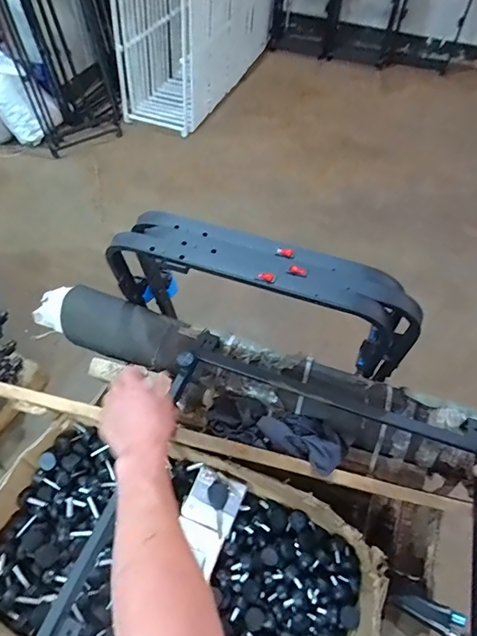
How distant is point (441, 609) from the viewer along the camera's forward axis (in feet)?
2.176

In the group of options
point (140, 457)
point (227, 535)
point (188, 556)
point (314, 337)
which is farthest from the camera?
point (314, 337)

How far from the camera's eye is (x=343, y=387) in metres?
0.704

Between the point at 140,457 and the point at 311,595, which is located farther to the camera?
the point at 311,595

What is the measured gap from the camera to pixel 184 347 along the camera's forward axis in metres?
0.721

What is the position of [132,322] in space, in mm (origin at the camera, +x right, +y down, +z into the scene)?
(-201, 9, 785)

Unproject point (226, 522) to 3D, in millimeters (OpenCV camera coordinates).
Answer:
(-18, 321, 651)

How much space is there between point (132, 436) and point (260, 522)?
0.306 m

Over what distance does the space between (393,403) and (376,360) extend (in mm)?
79

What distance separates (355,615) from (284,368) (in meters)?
0.372

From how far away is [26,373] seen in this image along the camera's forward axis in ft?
5.005

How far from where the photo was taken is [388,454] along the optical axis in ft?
2.226

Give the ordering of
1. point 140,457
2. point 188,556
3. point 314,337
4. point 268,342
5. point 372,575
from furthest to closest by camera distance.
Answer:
point 268,342 → point 314,337 → point 372,575 → point 140,457 → point 188,556

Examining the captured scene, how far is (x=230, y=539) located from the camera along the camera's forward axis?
66.5 cm

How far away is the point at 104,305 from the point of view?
810 mm

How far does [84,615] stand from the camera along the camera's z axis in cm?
61.9

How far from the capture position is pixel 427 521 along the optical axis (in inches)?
30.62

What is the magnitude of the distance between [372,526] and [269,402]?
0.310 meters

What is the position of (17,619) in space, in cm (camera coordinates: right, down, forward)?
(-31.6, 43.2, 59.5)

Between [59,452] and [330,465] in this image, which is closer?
[330,465]

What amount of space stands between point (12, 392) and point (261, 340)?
1.421 meters

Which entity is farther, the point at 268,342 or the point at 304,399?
the point at 268,342

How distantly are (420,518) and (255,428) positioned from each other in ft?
1.301
